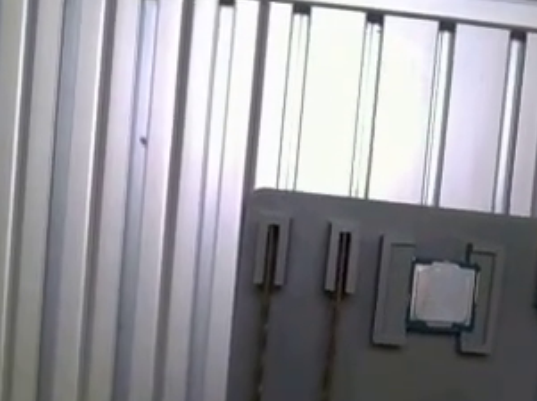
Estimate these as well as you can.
1. Reading the scene left to right like a line of text, which comes first, the chip at pixel (439, 294) or the ram?
a: the ram b: the chip
a
2. Does the left side of the frame lie nearer to the chip at pixel (439, 294) than the right side does?
a: yes b: no
b
